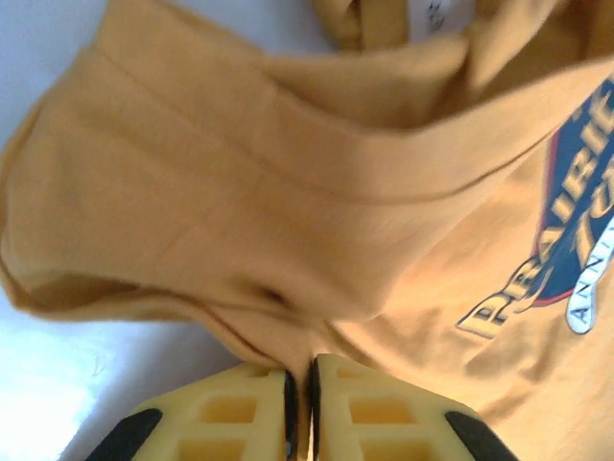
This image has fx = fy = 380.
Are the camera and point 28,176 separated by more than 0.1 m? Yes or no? No.
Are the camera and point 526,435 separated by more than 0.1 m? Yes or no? Yes.
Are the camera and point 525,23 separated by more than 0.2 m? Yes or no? No.
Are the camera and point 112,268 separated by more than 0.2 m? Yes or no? No.
